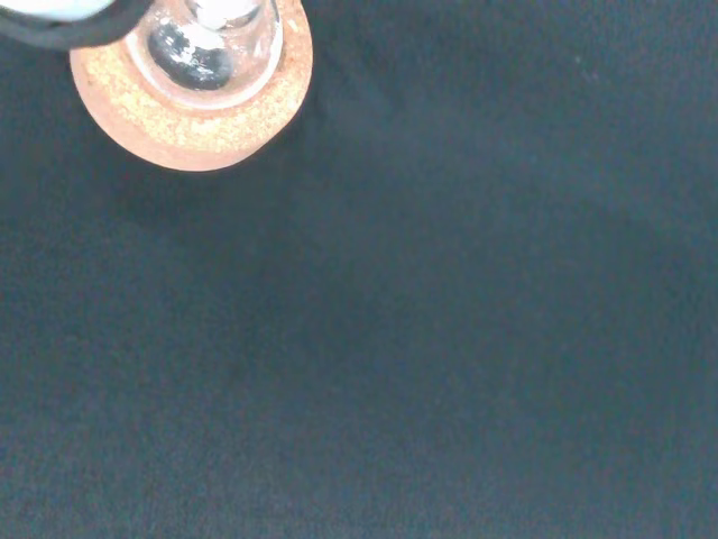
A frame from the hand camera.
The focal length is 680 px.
> Which lies at the greater depth: pixel (411,340) or pixel (607,356)?
Pixel (607,356)
> Order pixel (574,448) and pixel (346,482) by distance to the camera: which is closest?
Pixel (346,482)
> What's the distance from my viewpoint to pixel (65,171)?
About 23.4 cm
> Find the distance between pixel (411,340) and pixel (499,146).
About 9.8 cm
> If you measured straight from pixel (607,356) to pixel (444,396) with a ruler, what would you get?
About 9.1 cm
> Give an estimate of the distance between pixel (65,171) and pixel (346,482).
About 15.3 cm
> how far away is pixel (499,146) from the camera in this shot
About 30.9 cm
> Pixel (444,396): less than 59 cm from camera? True or false?
True
